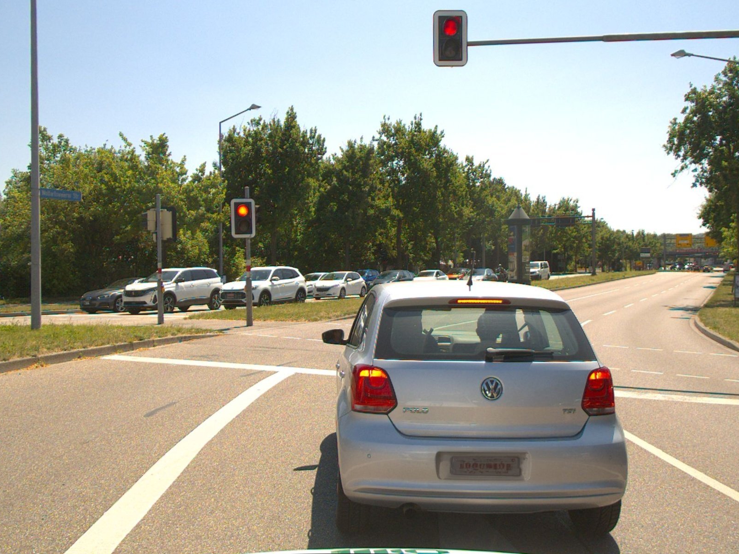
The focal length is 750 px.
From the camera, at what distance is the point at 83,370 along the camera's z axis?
11.4 metres

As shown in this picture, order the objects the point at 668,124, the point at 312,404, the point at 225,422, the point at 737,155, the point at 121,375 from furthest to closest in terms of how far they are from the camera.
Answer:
1. the point at 668,124
2. the point at 737,155
3. the point at 121,375
4. the point at 312,404
5. the point at 225,422

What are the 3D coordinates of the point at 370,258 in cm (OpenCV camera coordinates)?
(5, -169, 7231)

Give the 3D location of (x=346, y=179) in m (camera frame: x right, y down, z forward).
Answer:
(-1.62, -6.58, 52.85)

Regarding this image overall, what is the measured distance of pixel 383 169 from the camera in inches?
2492

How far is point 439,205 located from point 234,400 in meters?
56.7

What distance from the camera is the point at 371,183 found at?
5419 centimetres

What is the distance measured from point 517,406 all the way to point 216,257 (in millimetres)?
47370

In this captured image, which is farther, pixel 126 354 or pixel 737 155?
pixel 737 155

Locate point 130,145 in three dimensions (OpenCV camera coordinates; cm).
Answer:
(-1171, -614, 3610)

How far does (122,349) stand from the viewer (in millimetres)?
13676

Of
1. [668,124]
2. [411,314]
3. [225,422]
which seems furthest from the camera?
[668,124]

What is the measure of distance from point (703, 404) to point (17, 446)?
7.57 m

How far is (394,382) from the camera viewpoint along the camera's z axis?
4043 millimetres

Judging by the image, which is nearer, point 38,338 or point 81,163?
point 38,338

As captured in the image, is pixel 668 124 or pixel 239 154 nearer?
pixel 668 124

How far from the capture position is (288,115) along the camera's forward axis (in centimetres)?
4588

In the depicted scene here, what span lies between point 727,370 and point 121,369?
984 cm

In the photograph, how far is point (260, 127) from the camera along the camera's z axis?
44881 millimetres

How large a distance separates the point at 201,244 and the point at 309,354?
3551 cm

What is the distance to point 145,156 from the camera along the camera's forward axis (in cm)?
3752

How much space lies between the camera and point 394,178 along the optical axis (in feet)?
207

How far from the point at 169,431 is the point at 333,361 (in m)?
5.87
